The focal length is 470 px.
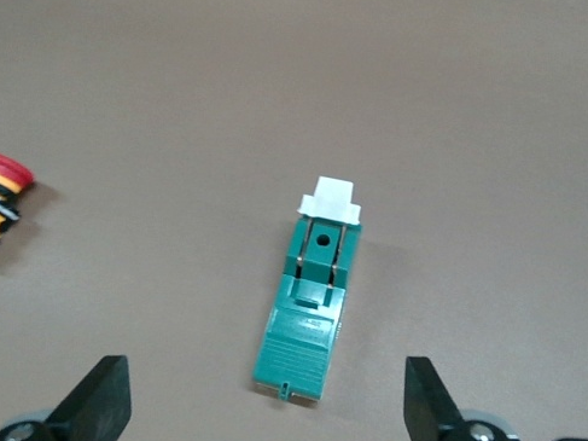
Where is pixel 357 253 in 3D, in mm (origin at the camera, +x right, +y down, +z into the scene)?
(47, 24, 344)

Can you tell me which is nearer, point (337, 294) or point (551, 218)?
point (337, 294)

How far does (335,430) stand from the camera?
11.47 inches

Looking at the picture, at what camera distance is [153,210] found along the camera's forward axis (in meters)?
0.367

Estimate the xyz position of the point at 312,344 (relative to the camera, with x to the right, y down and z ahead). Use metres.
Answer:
(0.011, 0.076, 0.286)

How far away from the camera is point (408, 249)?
344 mm

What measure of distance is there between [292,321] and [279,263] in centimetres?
6.1

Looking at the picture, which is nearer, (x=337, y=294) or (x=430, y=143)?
(x=337, y=294)

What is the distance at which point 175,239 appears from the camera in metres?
0.356

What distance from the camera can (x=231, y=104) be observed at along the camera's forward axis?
412mm

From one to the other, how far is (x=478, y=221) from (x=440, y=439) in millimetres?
265

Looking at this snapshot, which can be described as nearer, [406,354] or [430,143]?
[406,354]

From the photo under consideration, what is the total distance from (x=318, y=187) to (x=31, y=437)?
221 millimetres

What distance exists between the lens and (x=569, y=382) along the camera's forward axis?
297mm

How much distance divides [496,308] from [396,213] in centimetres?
9.8

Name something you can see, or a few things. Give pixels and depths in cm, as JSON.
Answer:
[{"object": "load switch", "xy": [313, 294], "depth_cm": 29.7}]

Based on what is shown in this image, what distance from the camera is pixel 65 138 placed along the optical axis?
0.402 m

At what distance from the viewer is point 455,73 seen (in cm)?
41.9
